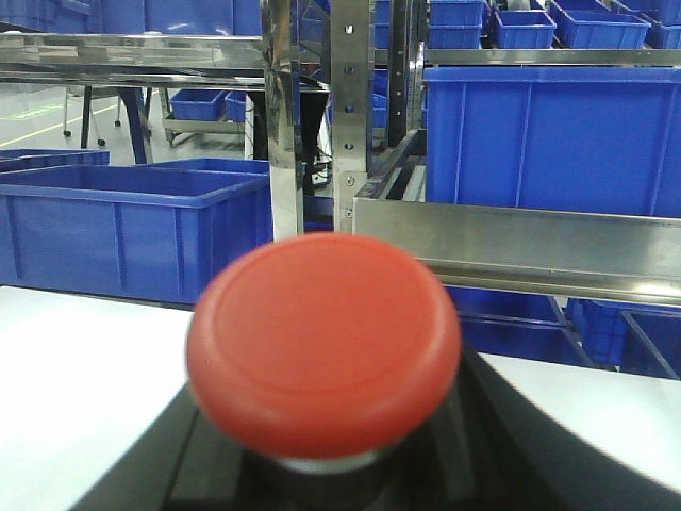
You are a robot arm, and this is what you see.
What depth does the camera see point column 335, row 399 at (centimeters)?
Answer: 6.8 centimeters.
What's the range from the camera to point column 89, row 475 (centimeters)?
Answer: 47.1 centimeters.
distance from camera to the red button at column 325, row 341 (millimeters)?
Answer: 74 millimeters.
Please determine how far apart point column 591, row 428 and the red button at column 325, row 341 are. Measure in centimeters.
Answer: 53.5 centimeters.
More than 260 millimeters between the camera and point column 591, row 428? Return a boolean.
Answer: True
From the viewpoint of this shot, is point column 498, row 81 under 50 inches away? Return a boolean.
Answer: True
